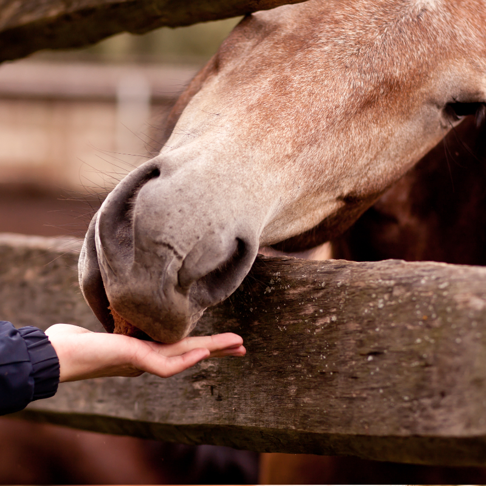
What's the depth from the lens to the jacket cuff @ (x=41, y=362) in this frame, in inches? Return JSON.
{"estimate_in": 30.3}
